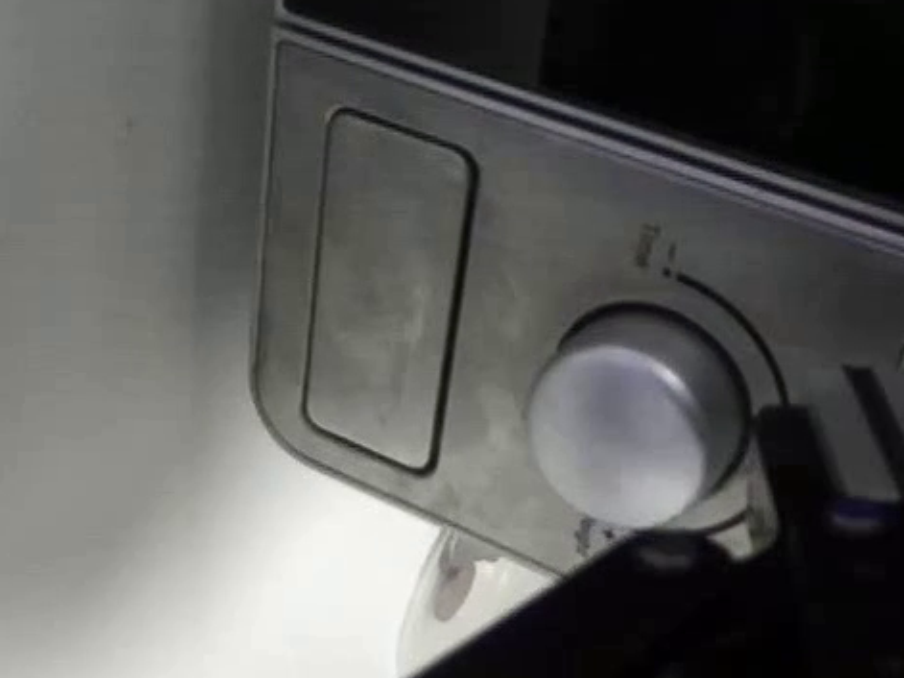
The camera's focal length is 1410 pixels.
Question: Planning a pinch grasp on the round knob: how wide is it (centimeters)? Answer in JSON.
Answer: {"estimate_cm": 3.3}

